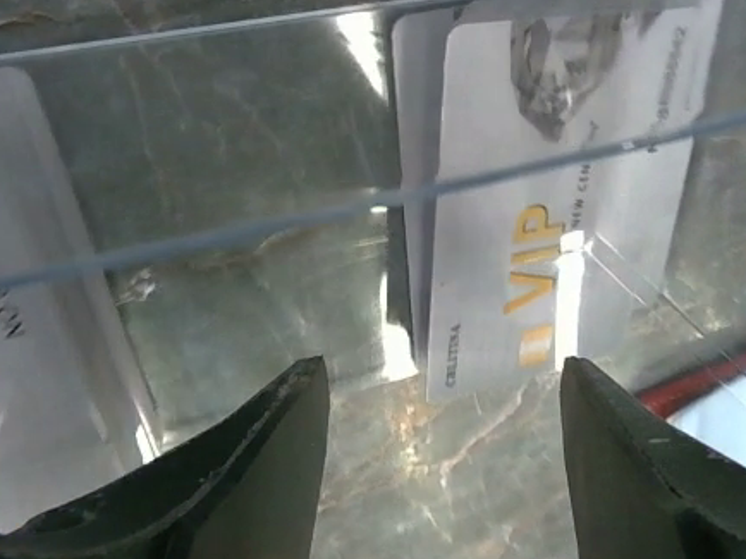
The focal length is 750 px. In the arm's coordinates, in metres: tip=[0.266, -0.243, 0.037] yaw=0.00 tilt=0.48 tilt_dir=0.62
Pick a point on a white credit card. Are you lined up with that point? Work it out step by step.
White credit card: at (576, 67)
Going straight down, the gripper lands at: (403, 309)
Error right in the image ≈ 0.033 m
Error up in the image ≈ 0.054 m
Image right, in the arm's axes = (cos(yaw), sin(yaw)) = (cos(0.00), sin(0.00)) = (1.000, 0.000)
Image up, in the arm's axes = (-sin(yaw), cos(yaw)) = (0.000, 1.000)
Move = error right × image right + error up × image up = 0.033 × (1.000, 0.000) + 0.054 × (0.000, 1.000) = (0.033, 0.054) m
New position = tip + move = (0.266, -0.243) + (0.033, 0.054) = (0.299, -0.189) m
Distance to move = √(0.033² + 0.054²) = 0.063 m
Lined up (within 0.02 m)? 0.063 ≥ 0.02, so no
